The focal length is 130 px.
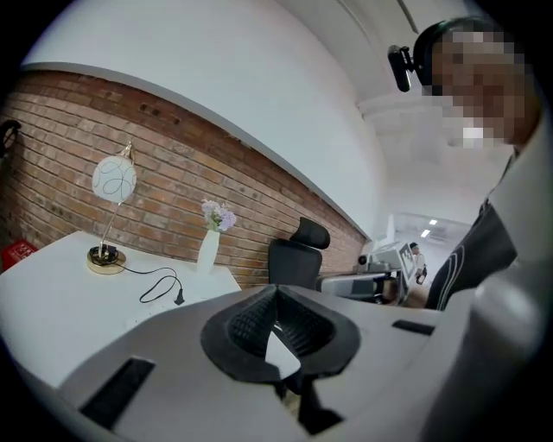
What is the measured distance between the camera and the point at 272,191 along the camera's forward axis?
829 millimetres

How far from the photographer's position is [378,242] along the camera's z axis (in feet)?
7.768

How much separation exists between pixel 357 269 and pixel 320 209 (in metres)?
1.002

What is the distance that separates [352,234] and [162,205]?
6.900 feet

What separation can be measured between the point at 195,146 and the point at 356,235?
2.259 m

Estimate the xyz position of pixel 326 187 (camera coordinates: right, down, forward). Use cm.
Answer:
(37.7, -25.7, 94.4)

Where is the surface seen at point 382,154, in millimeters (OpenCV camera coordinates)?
(2067, -1304, 1980)

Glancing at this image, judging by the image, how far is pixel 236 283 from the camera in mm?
573

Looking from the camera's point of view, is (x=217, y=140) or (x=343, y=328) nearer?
(x=343, y=328)

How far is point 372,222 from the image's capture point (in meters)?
1.966

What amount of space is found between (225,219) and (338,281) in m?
0.459

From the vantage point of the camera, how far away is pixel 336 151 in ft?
3.177

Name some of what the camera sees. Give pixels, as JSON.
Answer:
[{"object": "lamp", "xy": [113, 179]}]

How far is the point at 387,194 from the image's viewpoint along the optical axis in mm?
2402

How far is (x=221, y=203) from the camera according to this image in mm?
650

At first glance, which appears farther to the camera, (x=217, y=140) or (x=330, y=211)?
(x=330, y=211)

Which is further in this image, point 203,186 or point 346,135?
point 346,135

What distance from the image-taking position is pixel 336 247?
151.9 centimetres
